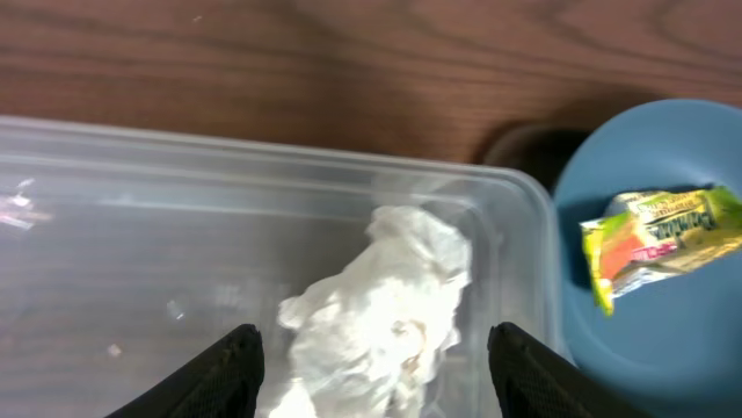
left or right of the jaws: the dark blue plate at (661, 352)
Right.
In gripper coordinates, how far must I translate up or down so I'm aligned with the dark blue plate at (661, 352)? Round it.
Down: 0.11m.
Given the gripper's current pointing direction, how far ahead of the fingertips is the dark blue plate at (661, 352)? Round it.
About 0.10m.
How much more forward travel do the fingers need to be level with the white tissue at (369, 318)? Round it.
About 0.06m.
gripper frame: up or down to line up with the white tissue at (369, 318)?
Down.
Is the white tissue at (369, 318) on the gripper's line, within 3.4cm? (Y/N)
N.
